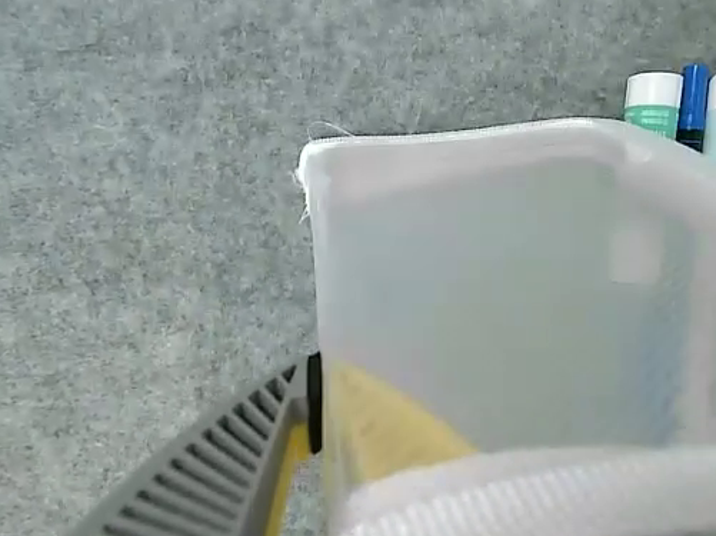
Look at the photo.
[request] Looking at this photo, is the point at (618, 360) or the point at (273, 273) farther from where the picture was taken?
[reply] the point at (273, 273)
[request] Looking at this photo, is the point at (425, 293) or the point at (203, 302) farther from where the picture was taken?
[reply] the point at (203, 302)
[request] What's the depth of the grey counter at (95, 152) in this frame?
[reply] 10.1 inches
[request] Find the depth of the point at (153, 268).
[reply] 10.3 inches
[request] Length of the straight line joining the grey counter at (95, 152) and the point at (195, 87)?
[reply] 1.9 inches
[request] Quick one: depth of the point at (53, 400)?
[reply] 10.5 inches
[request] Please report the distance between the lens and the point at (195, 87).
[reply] 10.0 inches
